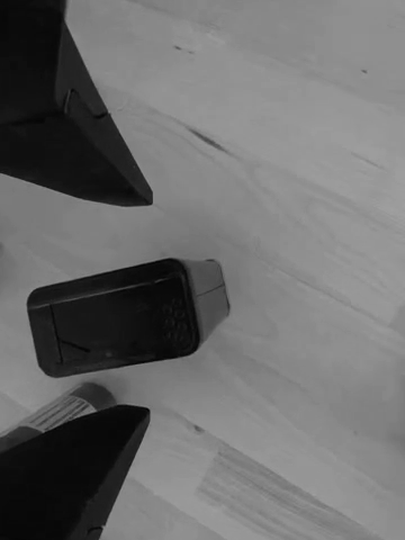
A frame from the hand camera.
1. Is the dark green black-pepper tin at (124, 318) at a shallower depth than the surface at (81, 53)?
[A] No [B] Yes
[B] Yes
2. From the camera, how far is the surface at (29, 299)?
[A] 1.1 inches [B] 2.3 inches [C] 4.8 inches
[C] 4.8 inches
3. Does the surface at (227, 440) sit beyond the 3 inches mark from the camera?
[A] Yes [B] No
[A] Yes
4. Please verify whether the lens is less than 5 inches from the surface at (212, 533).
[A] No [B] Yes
[A] No
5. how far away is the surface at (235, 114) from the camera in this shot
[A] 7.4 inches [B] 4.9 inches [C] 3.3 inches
[A] 7.4 inches
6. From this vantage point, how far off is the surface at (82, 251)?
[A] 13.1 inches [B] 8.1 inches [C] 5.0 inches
[B] 8.1 inches
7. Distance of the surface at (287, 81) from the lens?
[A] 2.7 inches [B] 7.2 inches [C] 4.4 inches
[B] 7.2 inches
